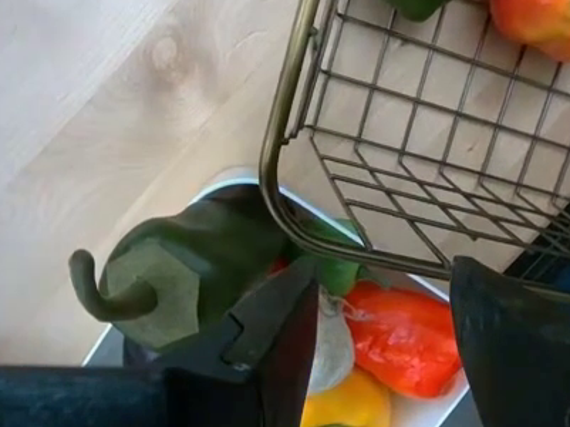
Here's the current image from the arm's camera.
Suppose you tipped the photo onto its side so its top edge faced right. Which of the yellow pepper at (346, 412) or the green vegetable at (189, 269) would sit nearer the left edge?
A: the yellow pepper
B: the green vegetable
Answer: A
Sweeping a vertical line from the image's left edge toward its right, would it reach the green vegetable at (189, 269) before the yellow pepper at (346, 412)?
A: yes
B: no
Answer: A
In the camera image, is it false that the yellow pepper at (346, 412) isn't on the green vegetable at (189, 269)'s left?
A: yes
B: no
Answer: B
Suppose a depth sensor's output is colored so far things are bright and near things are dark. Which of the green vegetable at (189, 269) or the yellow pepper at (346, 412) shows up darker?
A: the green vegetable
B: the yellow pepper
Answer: A
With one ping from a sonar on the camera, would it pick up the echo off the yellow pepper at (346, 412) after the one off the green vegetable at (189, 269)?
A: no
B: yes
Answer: B
